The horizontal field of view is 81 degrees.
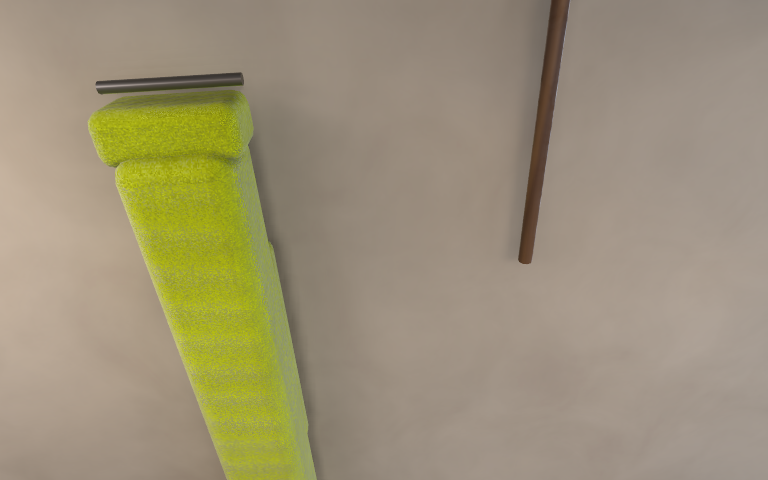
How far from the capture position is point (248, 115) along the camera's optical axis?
0.913 m

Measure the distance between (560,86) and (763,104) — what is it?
52.0 centimetres

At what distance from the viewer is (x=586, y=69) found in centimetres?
102.3

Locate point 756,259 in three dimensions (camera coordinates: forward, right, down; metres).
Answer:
(1.345, 1.105, 0.058)

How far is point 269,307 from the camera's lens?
1060mm

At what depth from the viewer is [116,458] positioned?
1.570 m

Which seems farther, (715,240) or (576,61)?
(715,240)

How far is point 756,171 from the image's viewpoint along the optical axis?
1192 mm

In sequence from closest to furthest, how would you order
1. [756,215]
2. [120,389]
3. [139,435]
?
[756,215] → [120,389] → [139,435]

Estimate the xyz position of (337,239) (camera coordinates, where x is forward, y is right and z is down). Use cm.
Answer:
(119.6, -12.3, -0.1)

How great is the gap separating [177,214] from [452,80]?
64.4 cm

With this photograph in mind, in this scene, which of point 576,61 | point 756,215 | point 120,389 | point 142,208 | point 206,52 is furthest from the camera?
point 120,389

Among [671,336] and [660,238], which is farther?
[671,336]

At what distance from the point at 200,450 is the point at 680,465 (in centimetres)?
189.7

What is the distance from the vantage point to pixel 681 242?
4.235 feet

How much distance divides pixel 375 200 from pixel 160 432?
1.107 metres

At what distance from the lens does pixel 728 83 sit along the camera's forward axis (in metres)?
1.066

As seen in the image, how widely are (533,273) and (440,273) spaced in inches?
10.72

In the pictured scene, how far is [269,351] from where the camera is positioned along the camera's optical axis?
3.551 ft

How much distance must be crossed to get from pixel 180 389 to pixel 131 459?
408 millimetres

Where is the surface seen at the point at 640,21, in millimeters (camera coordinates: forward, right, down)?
(980, 555, -472)

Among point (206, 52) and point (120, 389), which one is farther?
point (120, 389)

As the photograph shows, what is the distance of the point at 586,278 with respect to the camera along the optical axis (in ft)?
4.364
